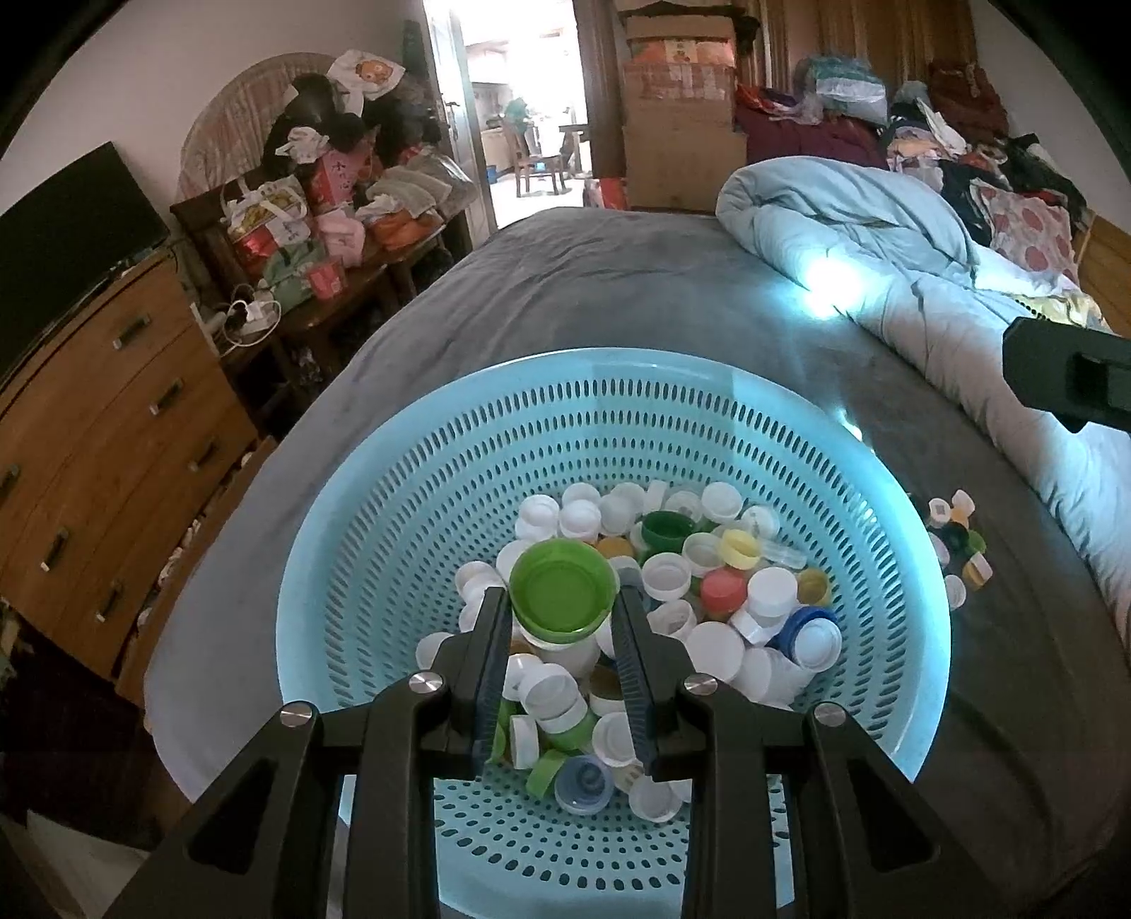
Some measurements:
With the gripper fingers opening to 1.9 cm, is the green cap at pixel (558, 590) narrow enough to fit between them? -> nope
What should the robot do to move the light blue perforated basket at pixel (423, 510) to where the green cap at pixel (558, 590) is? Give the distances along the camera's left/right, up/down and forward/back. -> 9.0 cm right; 1.3 cm down; 16.7 cm back
